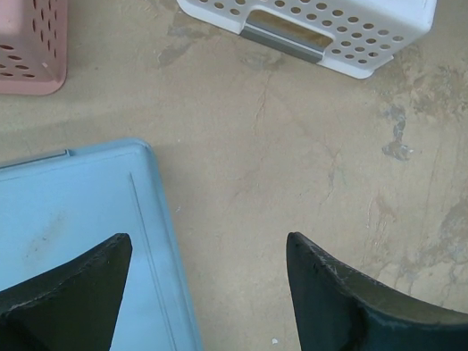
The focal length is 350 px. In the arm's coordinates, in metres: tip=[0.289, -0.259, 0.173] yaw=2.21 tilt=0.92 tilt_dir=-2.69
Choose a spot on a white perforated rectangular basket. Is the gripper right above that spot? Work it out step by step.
White perforated rectangular basket: pixel (374, 9)
Going straight down, the gripper lands at: (172, 222)
Gap right in the image ~ 0.142 m
Gap up in the image ~ 0.164 m
Image right, in the arm's axes = (cos(yaw), sin(yaw)) = (cos(2.21), sin(2.21)) = (-0.597, 0.803)
Image up, in the arm's axes = (-sin(yaw), cos(yaw)) = (-0.803, -0.597)
Move = gap right * image right + gap up * image up = 0.142 * (-0.597, 0.803) + 0.164 * (-0.803, -0.597) = (-0.216, 0.016) m
New position = tip + move = (0.289, -0.259) + (-0.216, 0.016) = (0.073, -0.243) m
Distance to move = sqrt((-0.216)**2 + 0.016**2) = 0.217 m
Lined up (within 0.02 m)? 0.217 >= 0.02, so no
